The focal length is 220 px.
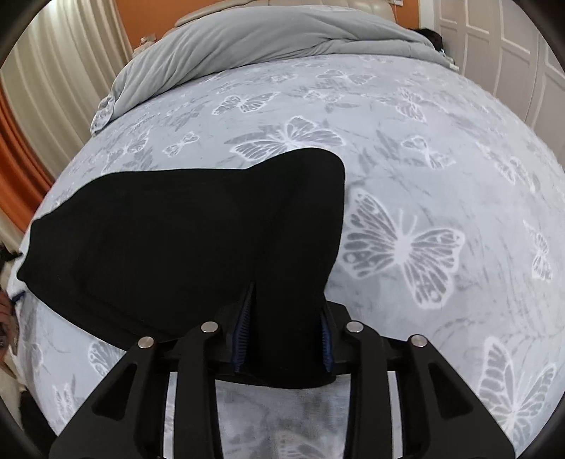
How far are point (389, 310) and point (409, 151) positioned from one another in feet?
0.610

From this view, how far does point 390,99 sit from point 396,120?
9.6cm

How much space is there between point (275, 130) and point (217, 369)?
0.917ft

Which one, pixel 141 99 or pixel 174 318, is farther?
pixel 141 99

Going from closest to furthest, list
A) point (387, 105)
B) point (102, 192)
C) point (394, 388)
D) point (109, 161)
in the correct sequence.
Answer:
point (394, 388) < point (102, 192) < point (387, 105) < point (109, 161)

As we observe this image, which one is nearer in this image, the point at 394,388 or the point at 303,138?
the point at 394,388

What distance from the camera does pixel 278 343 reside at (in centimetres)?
10.4

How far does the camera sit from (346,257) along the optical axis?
15.2 cm

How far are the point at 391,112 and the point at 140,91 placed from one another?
905 mm

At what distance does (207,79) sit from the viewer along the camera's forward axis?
0.625 m

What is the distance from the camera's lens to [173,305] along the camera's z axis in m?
0.141

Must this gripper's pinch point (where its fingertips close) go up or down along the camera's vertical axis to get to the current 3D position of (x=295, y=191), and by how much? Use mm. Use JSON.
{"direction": "up", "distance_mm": 66}

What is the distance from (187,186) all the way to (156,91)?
0.799 metres

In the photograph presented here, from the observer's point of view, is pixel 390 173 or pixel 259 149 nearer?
pixel 390 173

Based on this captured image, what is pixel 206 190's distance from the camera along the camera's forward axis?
20.3 cm

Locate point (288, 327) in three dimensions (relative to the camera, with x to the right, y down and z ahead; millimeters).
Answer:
(4, 52, 107)

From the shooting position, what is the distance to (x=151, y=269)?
161 millimetres

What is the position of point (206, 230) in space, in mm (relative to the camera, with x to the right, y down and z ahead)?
(-63, 0, 175)

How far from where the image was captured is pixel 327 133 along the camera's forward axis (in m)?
0.251

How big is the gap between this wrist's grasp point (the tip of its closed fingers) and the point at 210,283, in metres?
0.055

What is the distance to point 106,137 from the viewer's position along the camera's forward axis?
0.524 m

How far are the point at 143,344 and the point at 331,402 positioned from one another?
0.107 metres

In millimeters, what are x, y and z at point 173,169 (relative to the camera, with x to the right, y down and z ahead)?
(-147, -83, 265)

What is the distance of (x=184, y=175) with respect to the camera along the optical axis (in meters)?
0.228

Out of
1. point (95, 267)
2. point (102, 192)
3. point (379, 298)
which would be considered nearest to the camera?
point (379, 298)

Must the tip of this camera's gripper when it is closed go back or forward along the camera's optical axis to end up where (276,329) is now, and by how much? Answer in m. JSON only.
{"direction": "back", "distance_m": 0.021}

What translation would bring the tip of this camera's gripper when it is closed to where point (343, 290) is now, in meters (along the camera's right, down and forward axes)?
(0.041, 0.004, 0.010)
